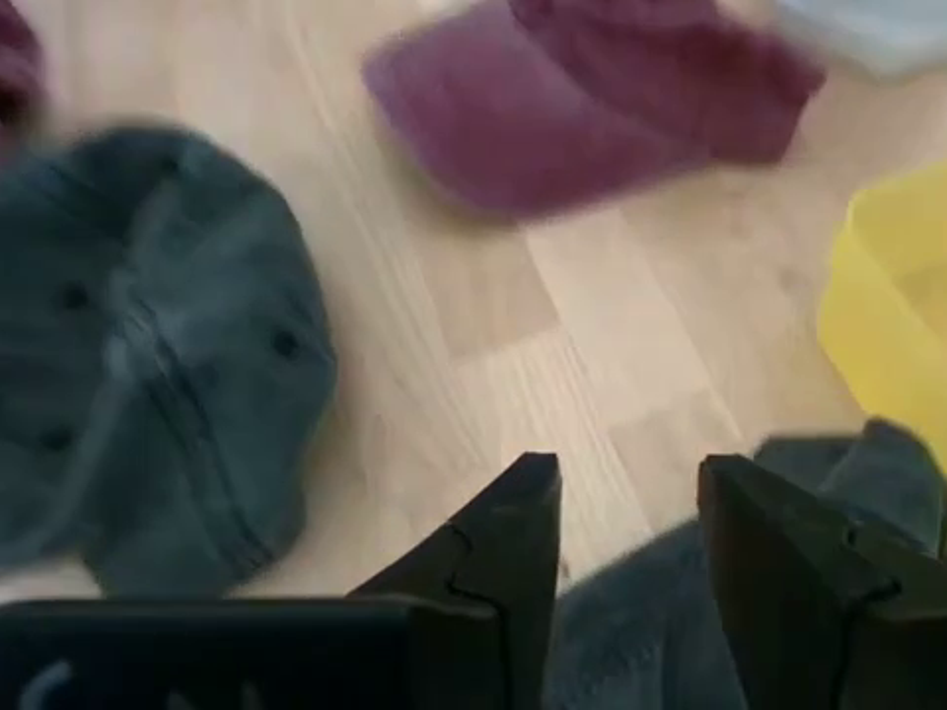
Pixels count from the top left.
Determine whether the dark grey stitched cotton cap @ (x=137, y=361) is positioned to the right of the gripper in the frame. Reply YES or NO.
NO
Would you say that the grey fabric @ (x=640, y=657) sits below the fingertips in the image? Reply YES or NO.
YES.
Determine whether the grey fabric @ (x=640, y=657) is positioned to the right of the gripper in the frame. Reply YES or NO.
YES
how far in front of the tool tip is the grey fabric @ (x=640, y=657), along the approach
4.8 cm more.
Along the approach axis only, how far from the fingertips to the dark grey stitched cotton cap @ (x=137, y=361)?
Roughly 8.7 cm ahead of the tips.
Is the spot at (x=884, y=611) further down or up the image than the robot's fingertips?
The spot at (x=884, y=611) is further down in the image.
